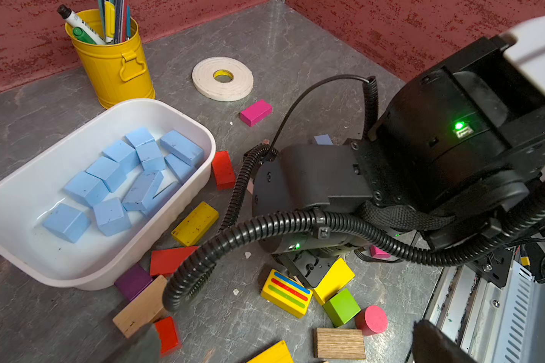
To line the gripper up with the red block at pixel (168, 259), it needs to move 5.8 in to the left.
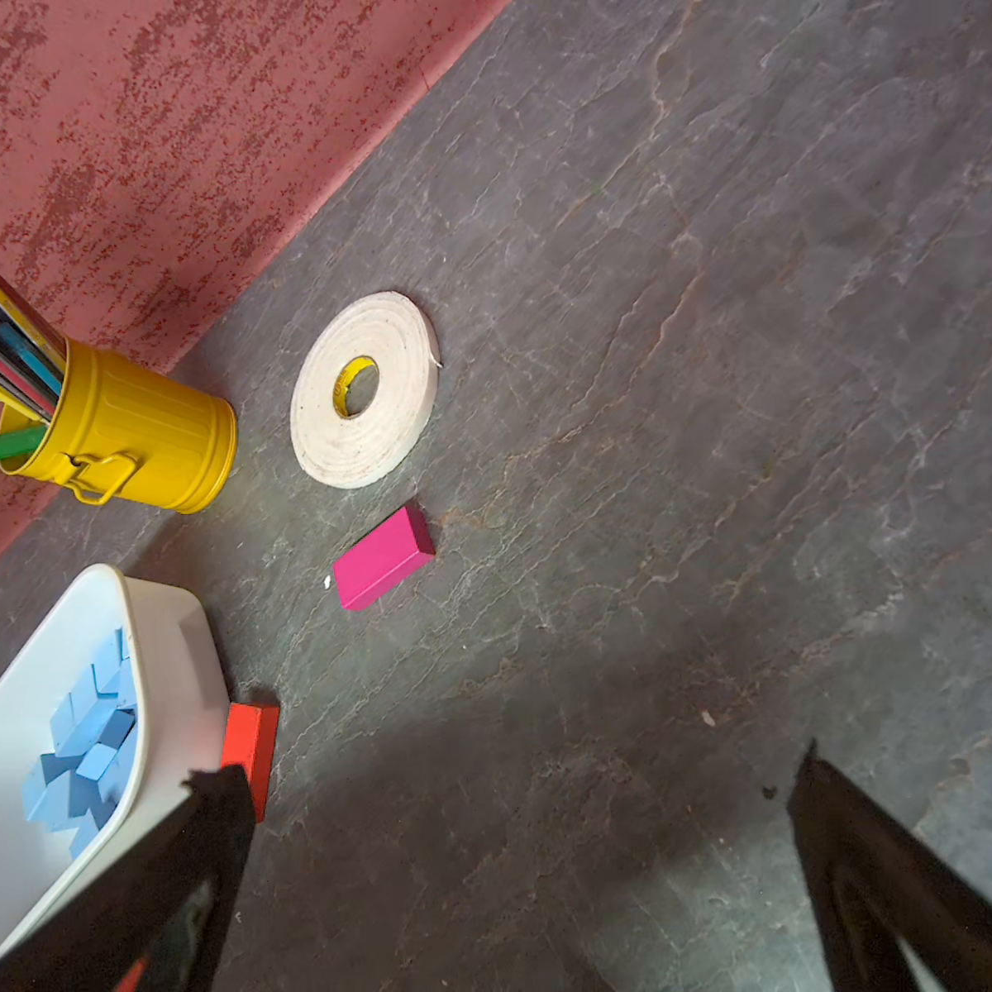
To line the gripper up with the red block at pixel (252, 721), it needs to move 6.2 in to the left.
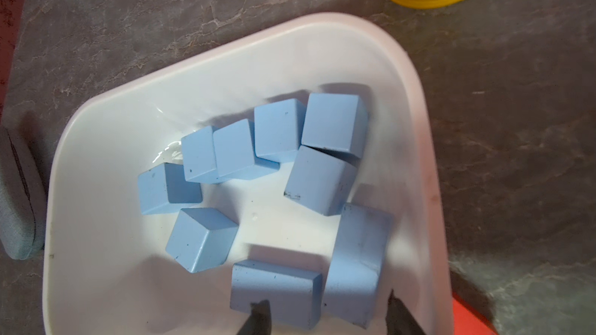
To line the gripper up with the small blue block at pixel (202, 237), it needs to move 3.2 in to the left.
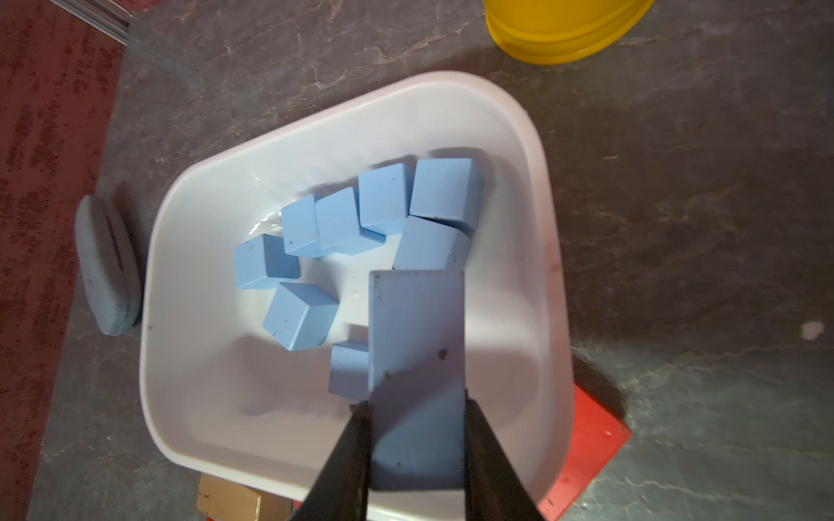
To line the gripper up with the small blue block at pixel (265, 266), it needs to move 3.9 in to the left.
